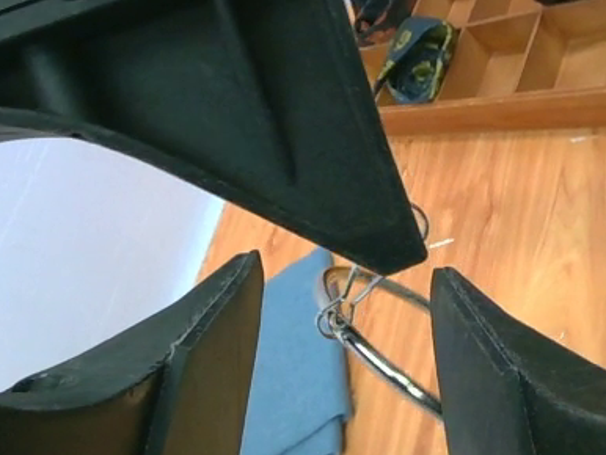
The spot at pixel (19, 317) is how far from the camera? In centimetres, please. ~74.2 centimetres
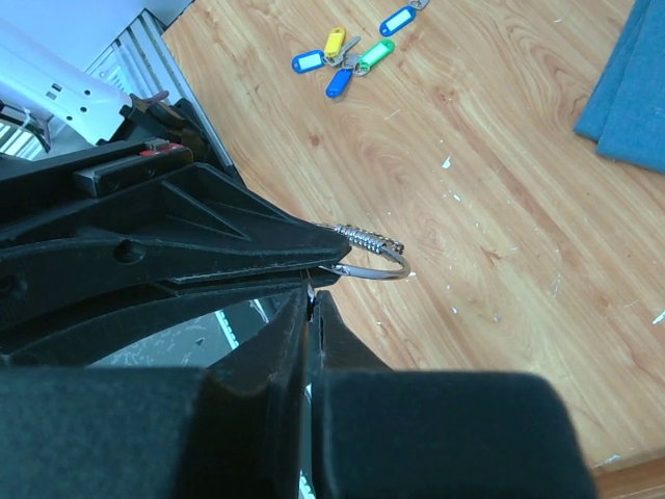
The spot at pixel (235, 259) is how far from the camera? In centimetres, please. ~14.7 centimetres
